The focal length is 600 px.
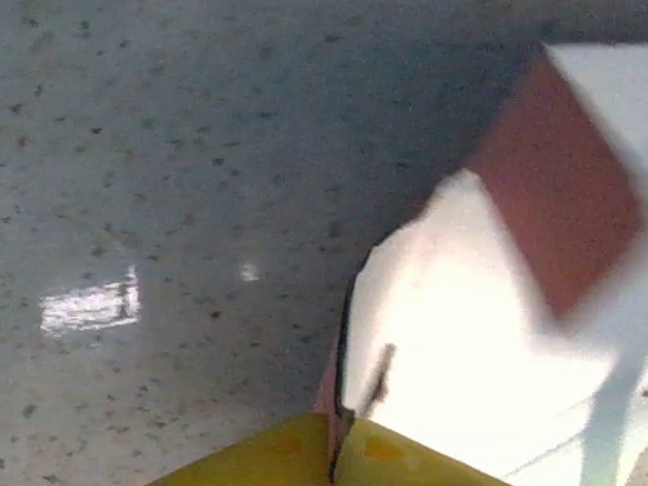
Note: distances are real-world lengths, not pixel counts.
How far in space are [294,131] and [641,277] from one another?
15.7 centimetres

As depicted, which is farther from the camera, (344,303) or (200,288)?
(344,303)

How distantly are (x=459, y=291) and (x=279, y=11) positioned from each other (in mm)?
101

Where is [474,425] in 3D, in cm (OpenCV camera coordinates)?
(5.7, 6.9, 22.7)

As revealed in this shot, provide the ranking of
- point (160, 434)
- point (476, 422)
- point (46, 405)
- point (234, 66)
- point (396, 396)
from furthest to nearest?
point (476, 422) > point (396, 396) > point (160, 434) > point (46, 405) > point (234, 66)

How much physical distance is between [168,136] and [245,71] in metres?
0.024

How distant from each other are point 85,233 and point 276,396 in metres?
0.084

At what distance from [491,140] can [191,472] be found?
13.5 centimetres

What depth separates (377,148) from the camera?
16.6 centimetres

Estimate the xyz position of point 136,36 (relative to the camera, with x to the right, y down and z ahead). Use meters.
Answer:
(-0.040, -0.044, 0.126)

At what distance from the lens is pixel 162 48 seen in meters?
0.130

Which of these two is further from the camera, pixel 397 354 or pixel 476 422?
pixel 476 422

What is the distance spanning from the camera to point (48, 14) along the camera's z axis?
0.118m

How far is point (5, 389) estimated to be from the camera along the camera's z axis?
15.2 centimetres

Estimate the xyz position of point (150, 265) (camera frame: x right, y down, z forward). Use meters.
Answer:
(-0.044, 0.006, 0.153)

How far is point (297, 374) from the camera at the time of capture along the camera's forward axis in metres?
0.194

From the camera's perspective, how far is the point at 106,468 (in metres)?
0.178

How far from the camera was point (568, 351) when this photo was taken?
23.7 centimetres

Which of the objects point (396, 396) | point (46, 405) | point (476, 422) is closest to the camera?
point (46, 405)

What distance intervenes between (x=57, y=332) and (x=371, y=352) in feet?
0.292

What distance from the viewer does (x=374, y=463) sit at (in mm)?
75

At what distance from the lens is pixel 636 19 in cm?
18.4
